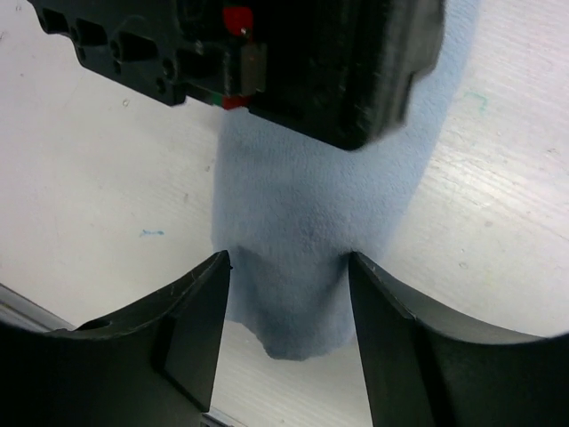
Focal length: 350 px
### Order the point at (x=165, y=211) and the point at (x=538, y=172) by distance to the camera: which is closest? Tell me briefly.
The closer one is the point at (x=538, y=172).

### Work out how far the point at (x=122, y=100) is from the camera's viewpoint. Tell me briefly.
20.9 centimeters, roughly.

### Compute the depth of the point at (x=532, y=249) in camera coordinates. Tell me briefly.
Around 18.0 centimeters.

### Depth of the point at (x=498, y=221) from the viewer? Tell me briefly.
The point at (x=498, y=221) sits about 18.2 centimeters away.

### Which is nearer to the camera, would you say: the point at (x=236, y=137) or the point at (x=144, y=328)? Tell me briefly.
Closer: the point at (x=144, y=328)

